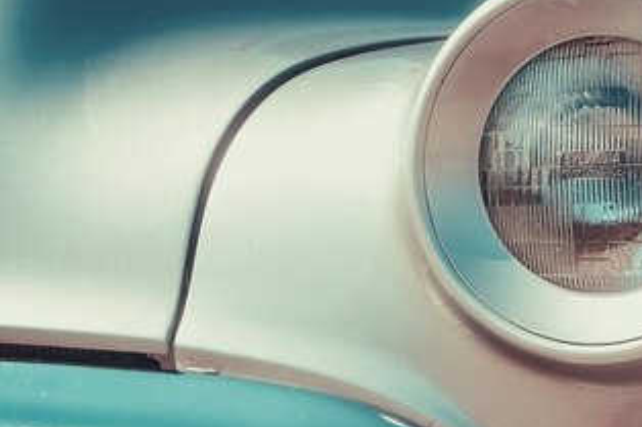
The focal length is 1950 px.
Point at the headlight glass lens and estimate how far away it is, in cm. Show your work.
Position in the image: (602, 164)
Edges: (595, 293), (610, 37)
Span in the image = √((610 - 595)² + (293 - 37)²) = 256 px
Real span ≈ 17.5 cm
Depth = focal length × real span / span in the image = 1950 × 17.5 / 256 = 133.3 cm
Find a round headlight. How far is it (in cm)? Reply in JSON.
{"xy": [591, 160], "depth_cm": 133.0}
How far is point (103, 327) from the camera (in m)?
1.386
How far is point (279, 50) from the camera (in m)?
1.483
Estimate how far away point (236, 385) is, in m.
1.355
